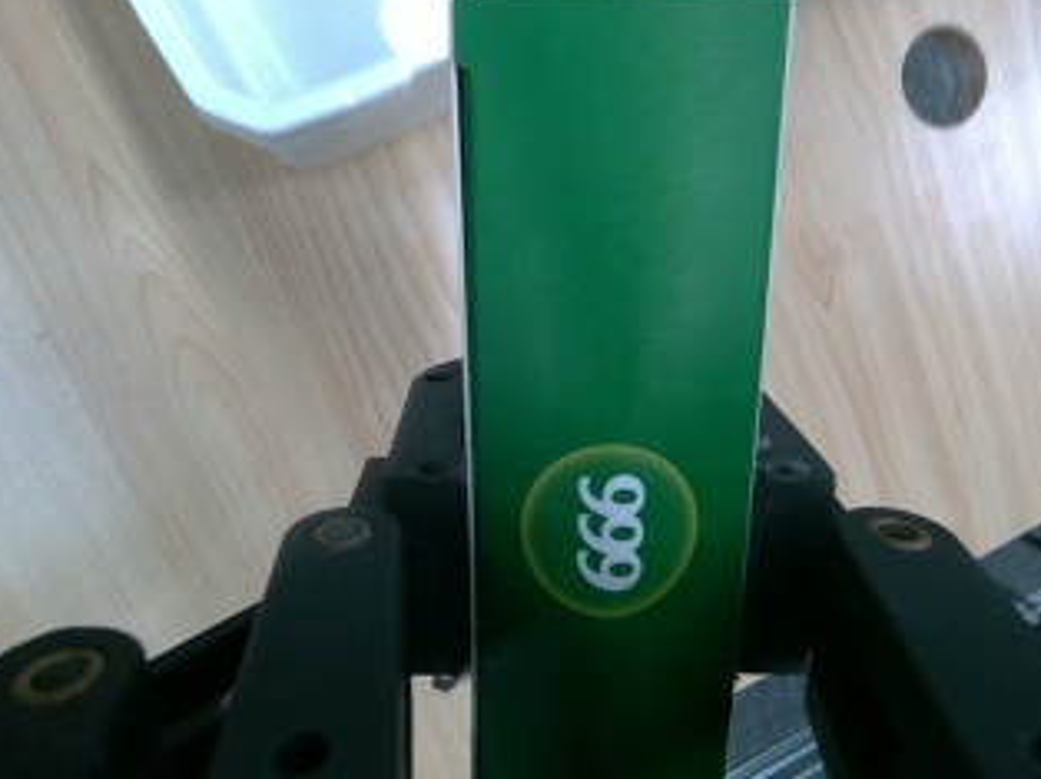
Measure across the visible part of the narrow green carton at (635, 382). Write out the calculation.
Actual size: about 2.7 cm
Endpoints: (469, 382), (757, 382)
Size in the image = 757 - 469 = 288 px
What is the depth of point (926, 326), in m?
0.372
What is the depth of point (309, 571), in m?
0.066
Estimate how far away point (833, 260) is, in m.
0.357
